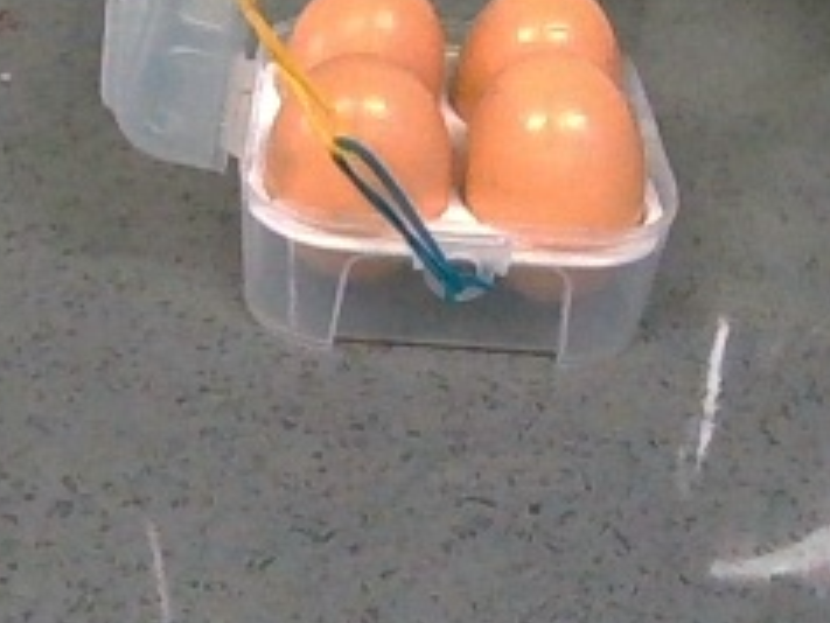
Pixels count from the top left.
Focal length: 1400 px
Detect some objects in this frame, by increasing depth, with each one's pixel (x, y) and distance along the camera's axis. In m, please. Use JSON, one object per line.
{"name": "brown egg", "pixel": [555, 155], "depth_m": 0.307}
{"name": "brown egg", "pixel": [379, 103], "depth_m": 0.308}

